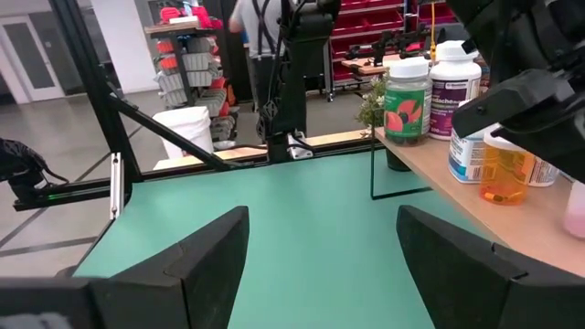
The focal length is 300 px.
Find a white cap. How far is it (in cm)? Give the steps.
Pixel: (411, 68)
Opposite edges: (390, 70), (428, 66)
Size in the image = sqrt((428 - 390)^2 + (70 - 66)^2) = 38 px
Actual size: about 4.9 cm
Distance from the camera = focal length * actual size / size in the image = 300 * 4.9 / 38 = 38.7 cm
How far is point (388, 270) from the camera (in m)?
0.418
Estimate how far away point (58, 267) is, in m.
1.757
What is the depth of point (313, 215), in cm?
54.6
